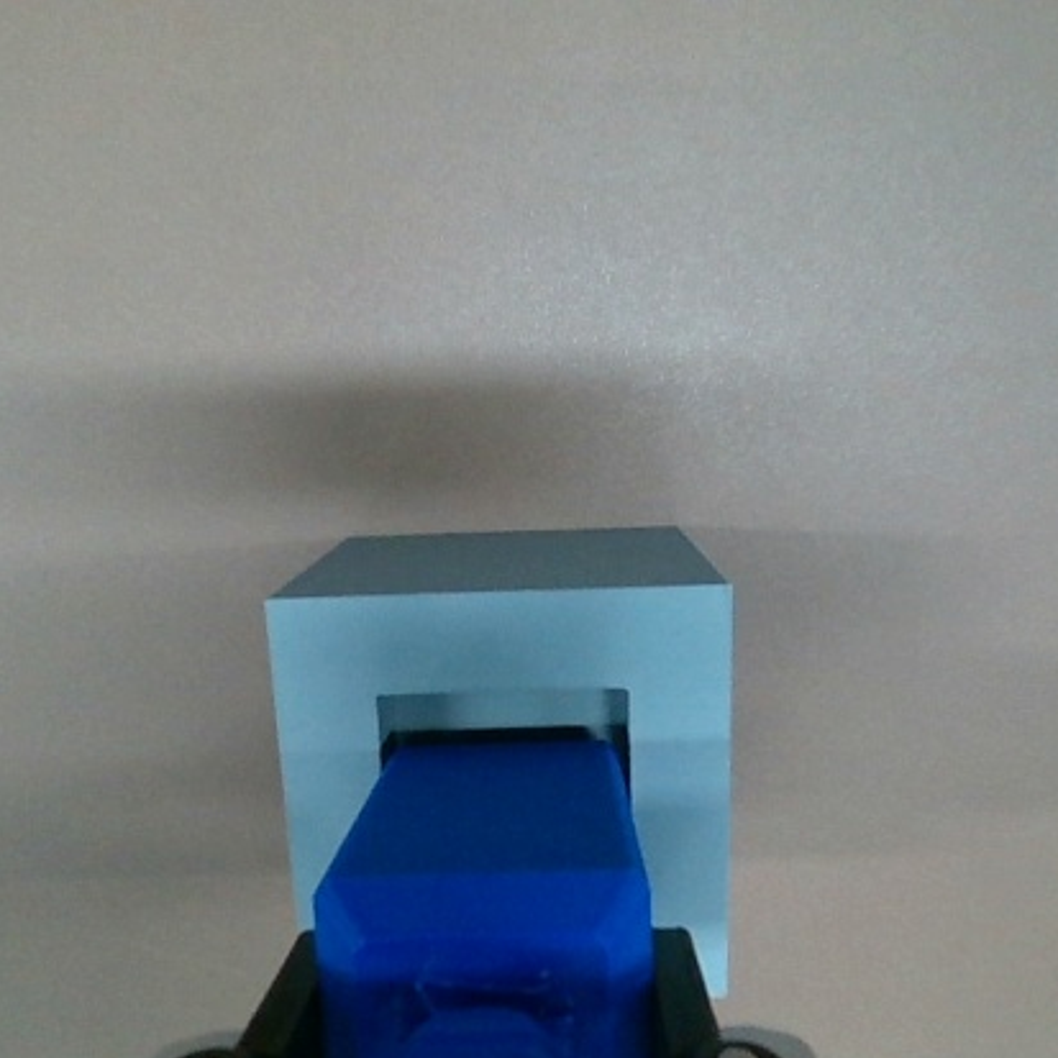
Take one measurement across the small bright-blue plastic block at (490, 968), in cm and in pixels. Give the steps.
Physical size ≈ 4.4 cm
Edge pixels: (323, 976), (650, 961)
Size in pixels = √((650 − 323)² + (976 − 961)²) = 327 px
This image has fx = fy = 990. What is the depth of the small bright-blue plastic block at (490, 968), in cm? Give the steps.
Depth = focal length × physical size / size in pixels = 990 × 4.4 / 327 = 13.3 cm
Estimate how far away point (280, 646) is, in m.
0.191
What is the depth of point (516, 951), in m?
0.131
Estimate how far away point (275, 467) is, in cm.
26.2
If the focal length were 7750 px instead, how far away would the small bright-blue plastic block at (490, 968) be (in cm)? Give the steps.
Depth = focal length × physical size / size in pixels = 7750 × 4.4 / 327 = 104.3 cm
